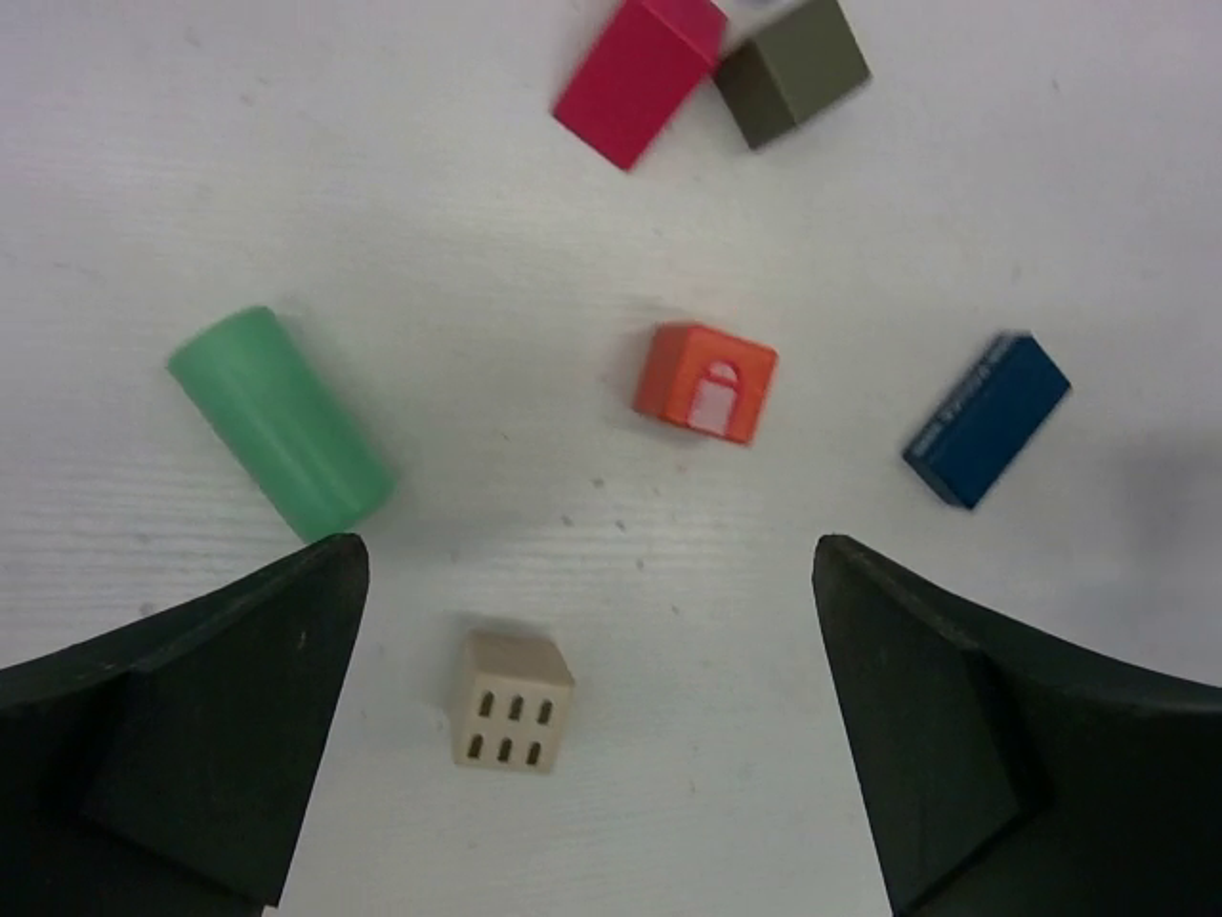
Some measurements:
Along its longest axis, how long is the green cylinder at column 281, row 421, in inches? 2.3 inches end to end.
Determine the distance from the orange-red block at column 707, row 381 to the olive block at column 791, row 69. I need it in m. 0.089 meters
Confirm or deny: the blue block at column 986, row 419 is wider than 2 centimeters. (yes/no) yes
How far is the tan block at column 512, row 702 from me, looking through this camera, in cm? That's 20.9 centimeters.
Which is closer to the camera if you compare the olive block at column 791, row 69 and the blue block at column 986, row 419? The olive block, by the look of it.
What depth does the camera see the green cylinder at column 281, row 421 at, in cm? Somewhere near 18.3 centimeters.
